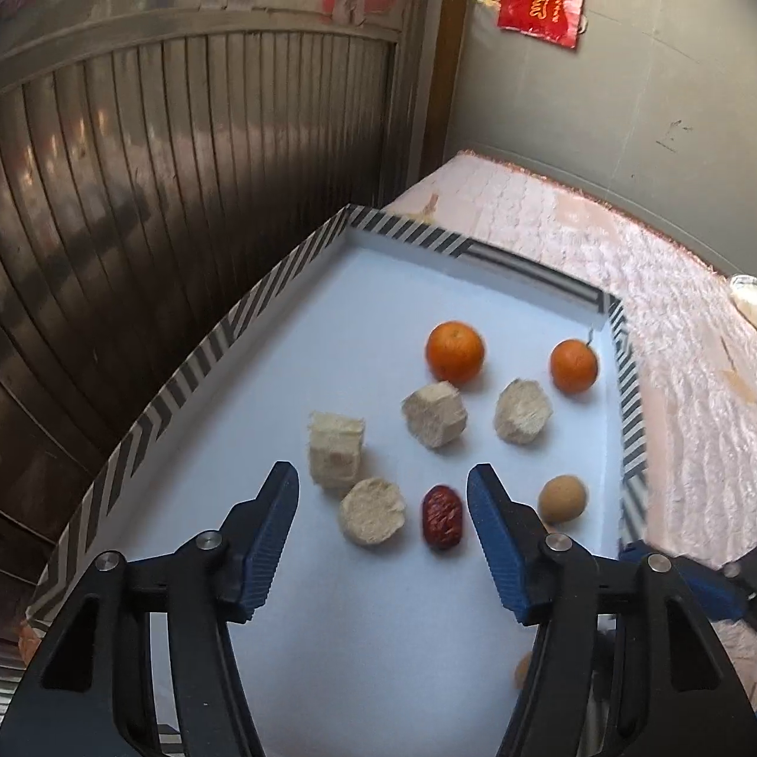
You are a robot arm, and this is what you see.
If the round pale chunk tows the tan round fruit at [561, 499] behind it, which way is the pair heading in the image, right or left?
Left
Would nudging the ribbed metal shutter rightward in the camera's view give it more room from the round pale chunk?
No
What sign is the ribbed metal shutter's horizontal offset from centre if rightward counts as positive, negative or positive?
Negative
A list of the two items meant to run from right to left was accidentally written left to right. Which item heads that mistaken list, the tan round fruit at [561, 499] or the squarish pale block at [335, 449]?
The squarish pale block
